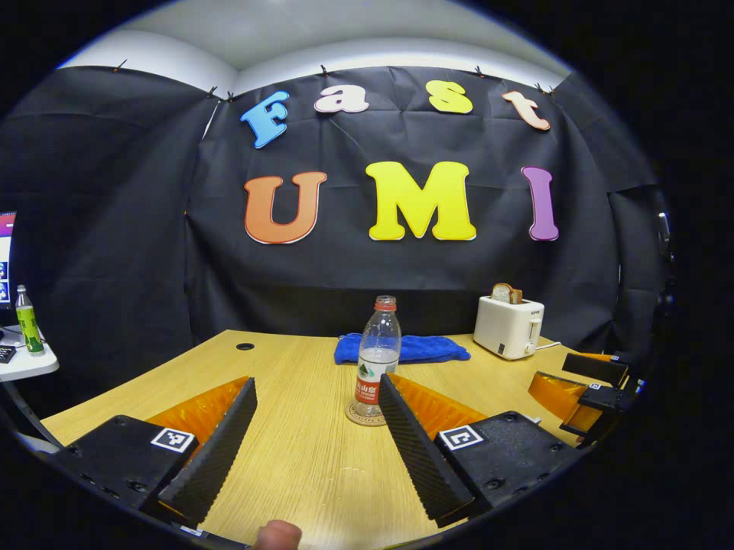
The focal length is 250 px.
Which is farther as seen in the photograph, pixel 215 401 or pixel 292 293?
pixel 292 293

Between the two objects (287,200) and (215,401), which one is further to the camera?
(287,200)

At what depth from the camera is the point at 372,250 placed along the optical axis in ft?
2.283

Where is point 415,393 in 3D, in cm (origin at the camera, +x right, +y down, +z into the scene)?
(3.0, 7.4, 12.0)

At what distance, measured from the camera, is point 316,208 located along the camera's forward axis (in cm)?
70.8

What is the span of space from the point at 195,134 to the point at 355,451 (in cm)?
125.3

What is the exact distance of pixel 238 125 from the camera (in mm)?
743

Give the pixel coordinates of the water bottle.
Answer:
[375, 359]

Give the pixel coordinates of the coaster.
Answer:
[361, 419]

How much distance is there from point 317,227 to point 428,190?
36.4cm

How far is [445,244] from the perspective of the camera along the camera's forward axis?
701mm

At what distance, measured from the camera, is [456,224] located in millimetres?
702

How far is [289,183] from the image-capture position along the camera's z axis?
71.6 centimetres

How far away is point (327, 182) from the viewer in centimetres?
71.4

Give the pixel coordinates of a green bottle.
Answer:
(28, 321)

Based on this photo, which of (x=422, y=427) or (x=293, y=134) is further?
(x=293, y=134)

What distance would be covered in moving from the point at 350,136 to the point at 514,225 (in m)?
0.643

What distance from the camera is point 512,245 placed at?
2.328 feet

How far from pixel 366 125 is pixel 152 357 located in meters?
1.165

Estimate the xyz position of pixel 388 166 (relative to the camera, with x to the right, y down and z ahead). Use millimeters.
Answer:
(79, -381, 698)
